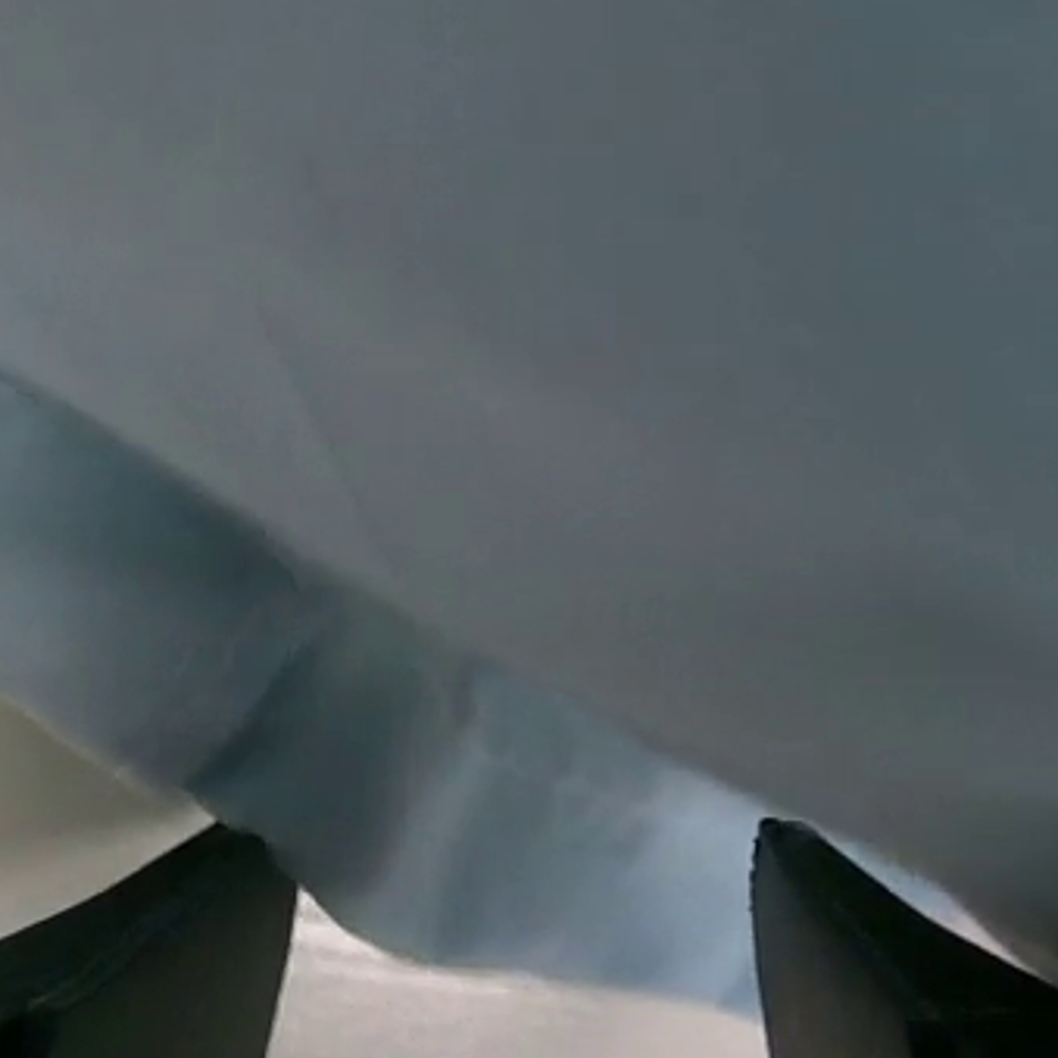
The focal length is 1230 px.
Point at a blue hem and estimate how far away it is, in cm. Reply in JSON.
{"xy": [504, 834], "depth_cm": 17.0}
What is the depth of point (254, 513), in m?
0.138
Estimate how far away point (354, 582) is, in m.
0.145
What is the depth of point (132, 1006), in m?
0.099
